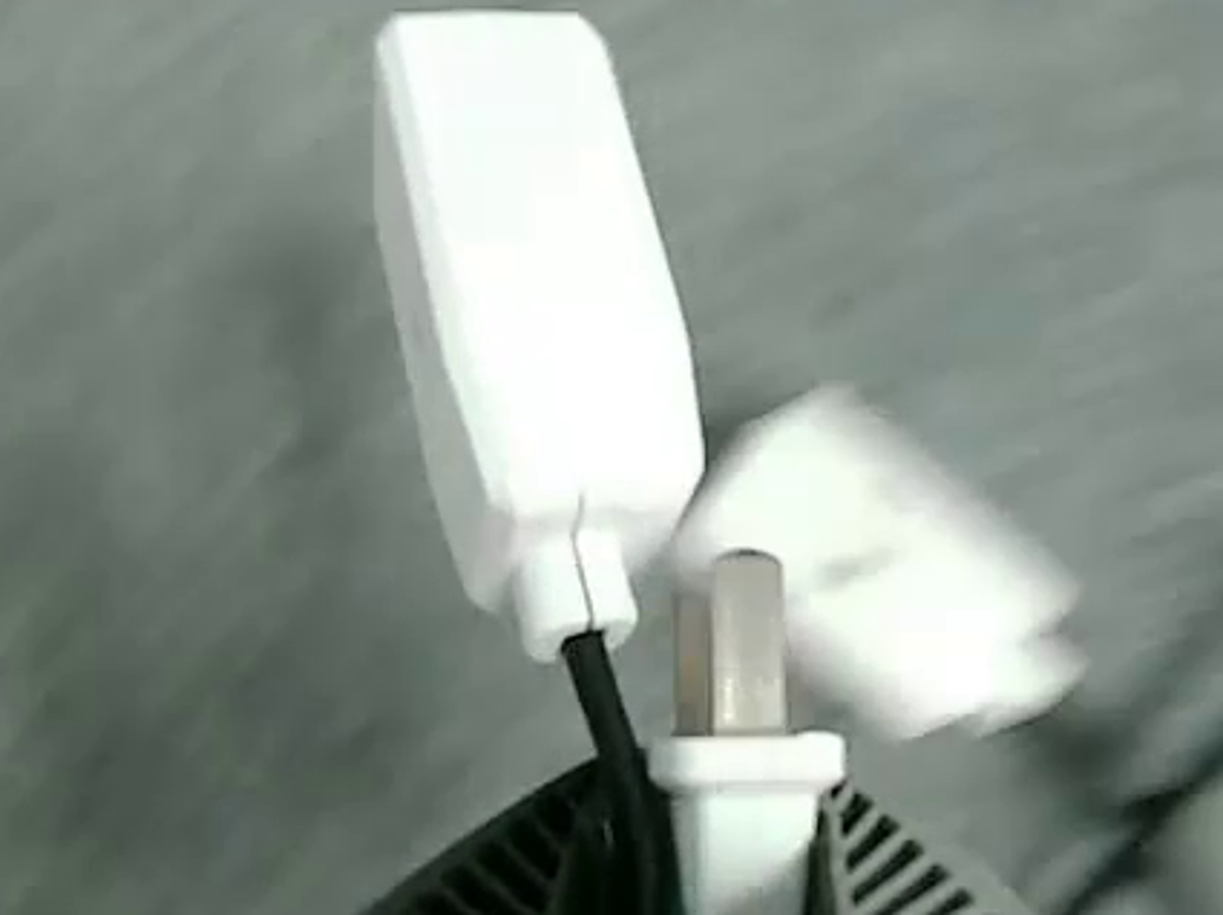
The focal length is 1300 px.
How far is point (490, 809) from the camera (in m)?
0.225
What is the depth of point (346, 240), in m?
0.234
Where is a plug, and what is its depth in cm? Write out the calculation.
Position in the image: (533, 300)
Opposite edges: (473, 12), (608, 640)
Apparent size = sqrt((608 - 473)**2 + (640 - 12)**2) = 642 px
Physical size ~ 6.5 cm
Depth = focal length * physical size / apparent size = 1300 * 6.5 / 642 = 13.2 cm
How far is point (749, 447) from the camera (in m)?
0.195
